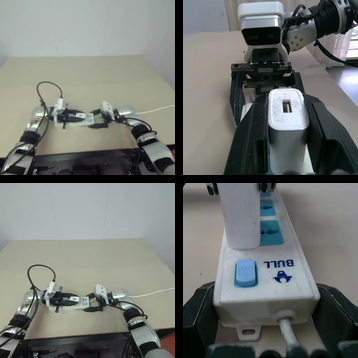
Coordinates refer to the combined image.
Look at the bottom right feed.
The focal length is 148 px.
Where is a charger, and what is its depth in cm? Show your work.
Location: (240, 213)
Edges: (223, 216), (260, 215)
Size in pixels = √((260 - 223)² + (216 - 215)²) = 37 px
Physical size ≈ 2.1 cm
Depth = focal length · physical size / size in pixels = 148 · 2.1 / 37 = 8.4 cm
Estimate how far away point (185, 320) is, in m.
0.060
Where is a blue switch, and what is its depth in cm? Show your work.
Location: (245, 273)
Edges: (235, 273), (256, 273)
Size in pixels = 256 - 235 = 21 px
Physical size ≈ 1.2 cm
Depth = focal length · physical size / size in pixels = 148 · 1.2 / 21 = 8.5 cm
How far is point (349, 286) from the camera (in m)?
0.119
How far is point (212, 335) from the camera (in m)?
0.072
